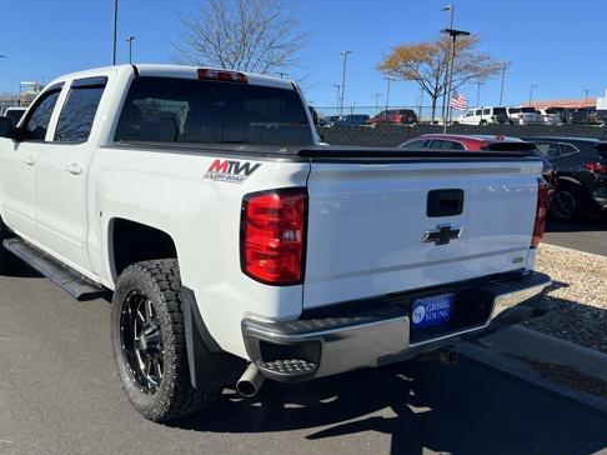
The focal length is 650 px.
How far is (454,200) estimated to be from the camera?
3.29 meters

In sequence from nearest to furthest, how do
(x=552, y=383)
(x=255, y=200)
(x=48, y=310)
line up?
(x=255, y=200), (x=552, y=383), (x=48, y=310)

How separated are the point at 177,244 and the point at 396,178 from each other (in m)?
1.09

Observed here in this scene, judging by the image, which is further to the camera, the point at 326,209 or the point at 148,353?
the point at 148,353

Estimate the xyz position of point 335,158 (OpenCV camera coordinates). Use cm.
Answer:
(14, -30, 278)

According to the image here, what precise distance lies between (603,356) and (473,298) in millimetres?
1615

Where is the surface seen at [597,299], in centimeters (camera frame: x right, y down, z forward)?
(274, 67, 614)

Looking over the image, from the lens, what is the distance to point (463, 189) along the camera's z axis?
333 centimetres

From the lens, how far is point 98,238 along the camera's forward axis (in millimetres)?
3967

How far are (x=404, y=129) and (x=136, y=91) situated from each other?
29.7 meters

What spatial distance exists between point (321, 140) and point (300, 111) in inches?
27.9

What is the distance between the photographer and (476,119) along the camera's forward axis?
50955 mm

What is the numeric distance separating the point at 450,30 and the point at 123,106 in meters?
25.0

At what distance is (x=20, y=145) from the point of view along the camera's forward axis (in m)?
5.40

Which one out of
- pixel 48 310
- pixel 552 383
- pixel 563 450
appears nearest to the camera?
pixel 563 450

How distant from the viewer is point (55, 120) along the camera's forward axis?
16.2ft

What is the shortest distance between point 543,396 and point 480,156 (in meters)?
1.68

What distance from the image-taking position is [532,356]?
15.5ft

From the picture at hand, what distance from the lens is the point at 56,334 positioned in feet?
15.7

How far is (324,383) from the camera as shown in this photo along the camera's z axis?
13.6 ft

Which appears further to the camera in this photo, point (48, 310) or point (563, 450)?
point (48, 310)

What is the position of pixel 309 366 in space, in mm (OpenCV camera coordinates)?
(23, 588, 2732)

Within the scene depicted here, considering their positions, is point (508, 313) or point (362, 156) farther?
point (508, 313)
